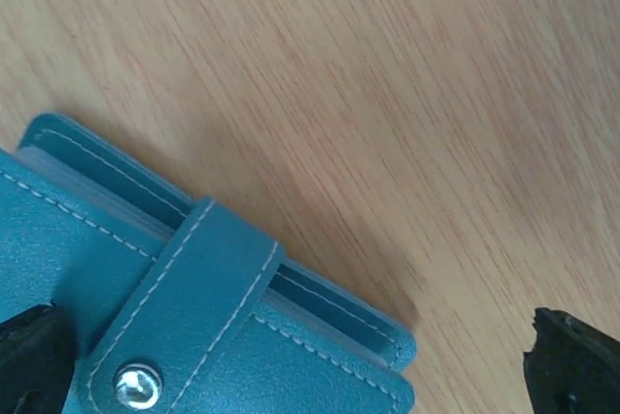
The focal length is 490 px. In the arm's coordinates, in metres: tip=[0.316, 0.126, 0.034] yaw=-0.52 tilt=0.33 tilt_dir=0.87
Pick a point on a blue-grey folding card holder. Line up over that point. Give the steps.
Blue-grey folding card holder: at (276, 366)
Spot straight below the gripper: (297, 328)
Error right in the picture ≈ -0.004 m
Error up in the picture ≈ -0.008 m
Picture right, in the arm's axes = (cos(yaw), sin(yaw)) = (cos(-0.52), sin(-0.52)) = (0.868, -0.497)
Picture up, in the arm's axes = (-sin(yaw), cos(yaw)) = (0.497, 0.868)
Move = error right * picture right + error up * picture up = -0.004 * (0.868, -0.497) + (-0.008) * (0.497, 0.868) = (-0.007, -0.005) m
New position = tip + move = (0.316, 0.126) + (-0.007, -0.005) = (0.309, 0.121) m
Distance to move = sqrt((-0.007)^2 + (-0.005)^2) = 0.009 m
Lined up before moving (within 0.02 m)? 0.009 < 0.02, so yes
